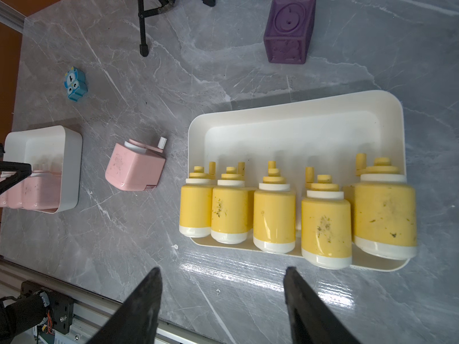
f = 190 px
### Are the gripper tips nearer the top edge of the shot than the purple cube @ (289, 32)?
No.

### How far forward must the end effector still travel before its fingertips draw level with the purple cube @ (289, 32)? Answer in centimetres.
The forward offset of the purple cube @ (289, 32) from the gripper's fingertips along the gripper's axis is 23.3 centimetres.

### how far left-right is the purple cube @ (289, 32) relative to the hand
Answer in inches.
To line the gripper up with the purple cube @ (289, 32), it needs to move 3.2 inches to the right.

